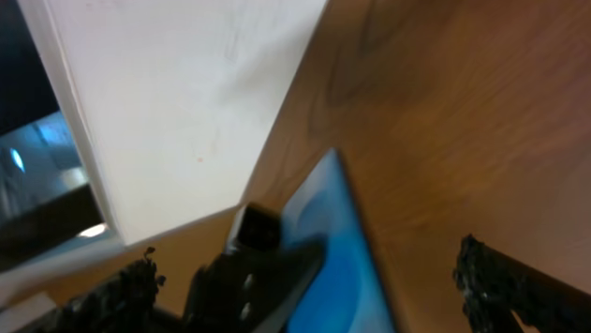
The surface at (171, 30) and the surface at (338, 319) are 37.8 cm apart.
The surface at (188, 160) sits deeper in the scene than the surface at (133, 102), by 19.1 cm.
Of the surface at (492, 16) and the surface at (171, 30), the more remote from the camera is the surface at (171, 30).
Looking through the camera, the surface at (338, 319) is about 14.8 cm away.
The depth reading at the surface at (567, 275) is 30.7 cm.
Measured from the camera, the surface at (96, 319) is 6.8 cm away.
